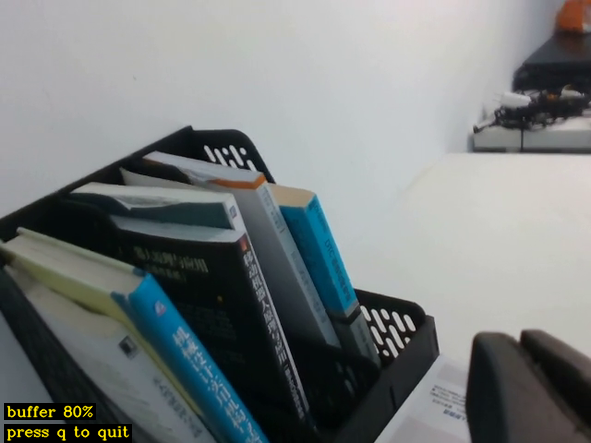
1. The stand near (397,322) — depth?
535 mm
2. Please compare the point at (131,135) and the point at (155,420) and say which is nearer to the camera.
the point at (155,420)
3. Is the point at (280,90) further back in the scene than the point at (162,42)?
yes
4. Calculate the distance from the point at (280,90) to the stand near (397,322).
332 mm
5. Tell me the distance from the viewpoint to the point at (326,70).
765 mm
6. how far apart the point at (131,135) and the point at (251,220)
190 mm
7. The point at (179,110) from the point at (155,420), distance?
348 mm
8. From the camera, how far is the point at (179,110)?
590 mm
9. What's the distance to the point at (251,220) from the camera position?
436 mm
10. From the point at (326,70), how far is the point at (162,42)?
269 mm
